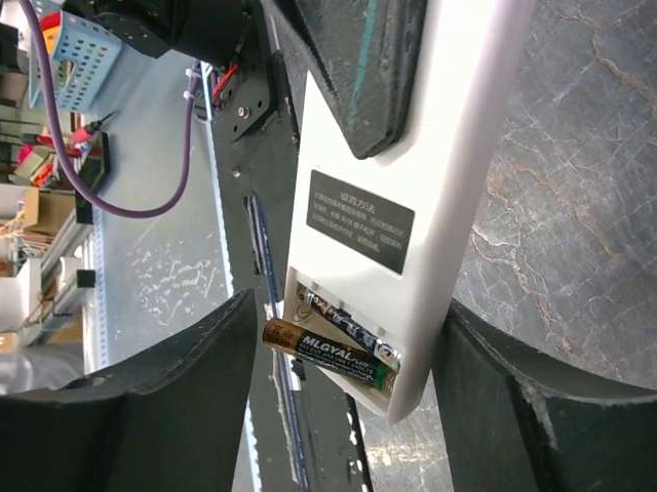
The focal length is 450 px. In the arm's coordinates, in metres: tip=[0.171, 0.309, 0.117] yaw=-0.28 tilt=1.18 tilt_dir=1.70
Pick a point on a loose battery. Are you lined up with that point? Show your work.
Loose battery: at (329, 354)
Going straight down, the gripper lands at: (341, 297)
Offset right in the picture: about 0.005 m, ignoring height (the point only appears left of the landing spot because of the viewpoint)
Offset up in the picture: about -0.017 m
Picture right, in the arm's axes = (cos(yaw), sin(yaw)) = (cos(-0.28), sin(-0.28)) = (0.961, -0.276)
Picture up, in the arm's axes = (-sin(yaw), cos(yaw)) = (0.276, 0.961)
Move = offset right * picture right + offset up * picture up = 0.005 * (0.961, -0.276) + (-0.017) * (0.276, 0.961) = (0.000, -0.018) m
Target = tip + move = (0.171, 0.309) + (0.000, -0.018) = (0.171, 0.291) m
Length of the move = sqrt(0.000^2 + (-0.018)^2) = 0.018 m
Lined up (within 0.02 m)? 0.018 < 0.02, so yes
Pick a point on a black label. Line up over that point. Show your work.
Black label: at (360, 220)
Going straight down, the gripper lands at: (341, 297)
Offset right in the picture: about 0.030 m
Offset up in the picture: about 0.020 m
Picture right, in the arm's axes = (cos(yaw), sin(yaw)) = (cos(-0.28), sin(-0.28)) = (0.961, -0.276)
Picture up, in the arm's axes = (-sin(yaw), cos(yaw)) = (0.276, 0.961)
Move = offset right * picture right + offset up * picture up = 0.030 * (0.961, -0.276) + 0.020 * (0.276, 0.961) = (0.034, 0.011) m
Target = tip + move = (0.171, 0.309) + (0.034, 0.011) = (0.205, 0.320) m
Length of the move = sqrt(0.034^2 + 0.011^2) = 0.036 m
Lined up already (within 0.02 m)? 0.036 >= 0.02, so no
